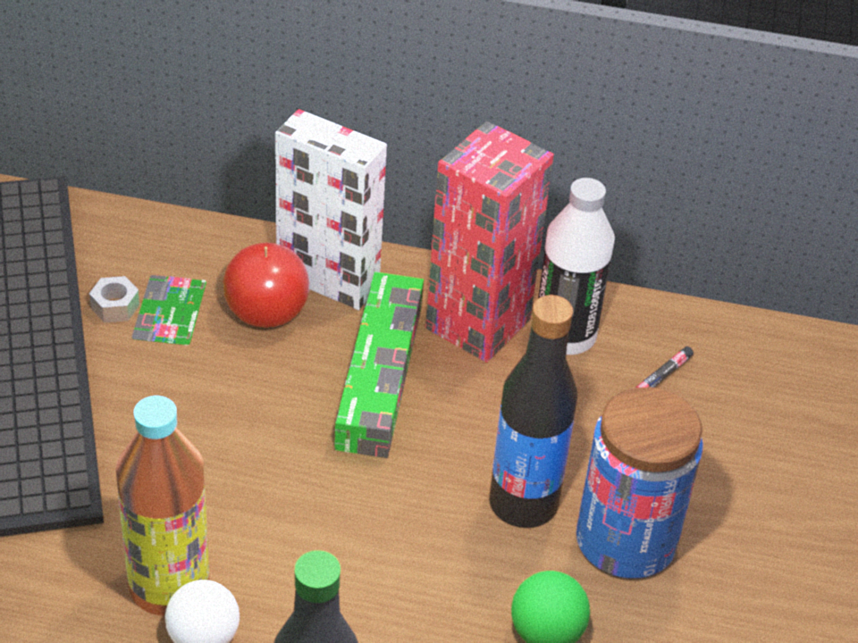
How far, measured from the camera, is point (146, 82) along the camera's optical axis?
2002 mm

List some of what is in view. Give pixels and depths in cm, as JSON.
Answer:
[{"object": "box", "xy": [487, 239], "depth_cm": 150.2}, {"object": "jar", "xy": [639, 481], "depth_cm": 134.4}]

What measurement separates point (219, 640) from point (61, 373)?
0.330 meters

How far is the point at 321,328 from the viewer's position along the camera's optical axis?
162.0 cm

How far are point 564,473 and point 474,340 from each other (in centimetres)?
19.1

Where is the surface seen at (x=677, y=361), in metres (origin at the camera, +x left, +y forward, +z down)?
(-0.228, 1.602, 0.037)

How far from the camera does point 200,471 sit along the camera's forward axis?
51.24 inches

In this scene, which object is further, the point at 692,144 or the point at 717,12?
the point at 717,12

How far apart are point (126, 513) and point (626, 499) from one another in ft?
1.266

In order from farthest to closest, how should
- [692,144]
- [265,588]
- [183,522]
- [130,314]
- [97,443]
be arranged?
[692,144]
[130,314]
[97,443]
[265,588]
[183,522]

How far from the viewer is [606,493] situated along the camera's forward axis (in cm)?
137.4

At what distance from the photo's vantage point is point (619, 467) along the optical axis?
134.7cm

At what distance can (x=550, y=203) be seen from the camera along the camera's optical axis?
6.593 feet

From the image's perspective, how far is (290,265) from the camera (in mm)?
1579

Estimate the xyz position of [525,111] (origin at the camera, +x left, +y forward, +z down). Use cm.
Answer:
(-10.6, 192.4, -23.2)

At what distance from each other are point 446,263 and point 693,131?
467mm

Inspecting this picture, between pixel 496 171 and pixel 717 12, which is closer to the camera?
pixel 496 171

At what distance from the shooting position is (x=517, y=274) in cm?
156.1
